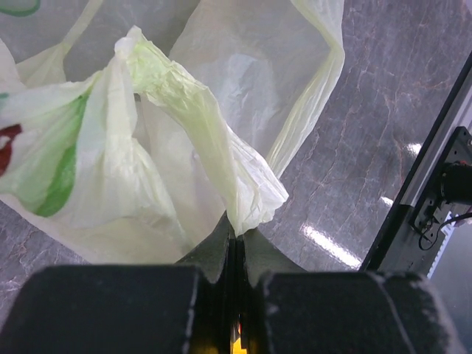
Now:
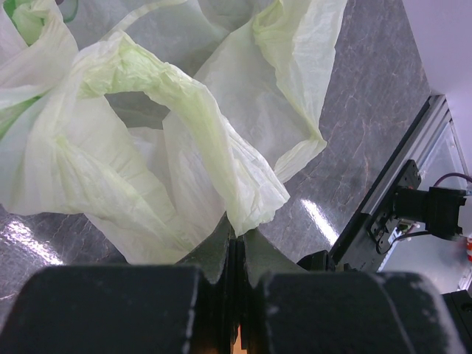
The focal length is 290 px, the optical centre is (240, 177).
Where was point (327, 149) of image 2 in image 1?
[342, 144]
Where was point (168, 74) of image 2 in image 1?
moved
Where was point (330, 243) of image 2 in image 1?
[365, 248]
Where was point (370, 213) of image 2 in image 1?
[412, 204]
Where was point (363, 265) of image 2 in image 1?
[410, 266]
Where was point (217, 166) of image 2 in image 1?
moved
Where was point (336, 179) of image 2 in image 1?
[359, 177]
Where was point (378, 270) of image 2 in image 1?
[432, 266]
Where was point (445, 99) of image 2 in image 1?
out of view
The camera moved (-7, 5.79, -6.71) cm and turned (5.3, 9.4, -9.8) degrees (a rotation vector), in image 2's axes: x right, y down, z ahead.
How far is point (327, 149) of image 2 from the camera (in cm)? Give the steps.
Match in image 1: (342, 144)
Lens distortion: small
Without the rotation = (342, 144) rotated by (-5.3, -9.4, 9.8) degrees = (293, 185)
Shift in y = 185 - 149 = 36 px
Pixels from centre = 185 - 177 = 8 px
Depth = (focal length * move down - pixels from centre * move ahead) / shift = (290 * 5.79 - 8 * (-6.71)) / 36 = (1679.1 - (-53.68)) / 36 = 1732.78 / 36 = 48.1 cm
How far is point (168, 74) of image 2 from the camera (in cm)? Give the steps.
Match in image 1: it moved, so can't triangulate
Estimated depth ~ 12.8 cm
